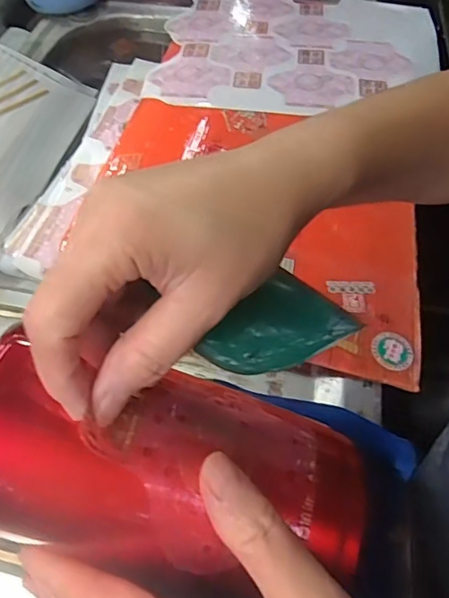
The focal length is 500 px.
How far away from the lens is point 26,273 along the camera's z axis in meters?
0.42

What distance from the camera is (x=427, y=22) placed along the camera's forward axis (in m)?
0.57

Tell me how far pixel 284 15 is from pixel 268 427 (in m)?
0.54

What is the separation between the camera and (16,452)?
0.699ft

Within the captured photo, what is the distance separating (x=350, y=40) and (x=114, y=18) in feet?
0.97

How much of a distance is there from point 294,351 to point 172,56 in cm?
45.1

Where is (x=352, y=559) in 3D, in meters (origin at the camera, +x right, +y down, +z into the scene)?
(0.053, 0.106, 0.237)

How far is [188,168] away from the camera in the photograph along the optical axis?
0.19 metres

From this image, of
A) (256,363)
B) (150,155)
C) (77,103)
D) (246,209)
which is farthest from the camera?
(77,103)

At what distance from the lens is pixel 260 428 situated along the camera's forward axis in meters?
0.23

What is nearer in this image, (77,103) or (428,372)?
(428,372)

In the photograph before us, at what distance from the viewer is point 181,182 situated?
17.7 cm

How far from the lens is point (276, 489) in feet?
0.71

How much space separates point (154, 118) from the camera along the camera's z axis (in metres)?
0.47

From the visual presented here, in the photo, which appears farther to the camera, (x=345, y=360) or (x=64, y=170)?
(x=64, y=170)

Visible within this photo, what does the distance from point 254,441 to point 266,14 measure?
53.9cm

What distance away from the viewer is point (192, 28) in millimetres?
555

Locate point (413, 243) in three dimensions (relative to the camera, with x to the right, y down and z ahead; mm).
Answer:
(150, -49, 407)

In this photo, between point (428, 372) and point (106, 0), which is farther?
point (106, 0)

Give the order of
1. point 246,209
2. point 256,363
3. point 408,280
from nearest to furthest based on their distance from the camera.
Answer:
point 246,209 < point 256,363 < point 408,280

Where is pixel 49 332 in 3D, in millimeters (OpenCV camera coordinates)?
(-60, 10, 170)

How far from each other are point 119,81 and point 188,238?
1.511 ft

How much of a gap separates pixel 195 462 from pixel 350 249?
242 millimetres
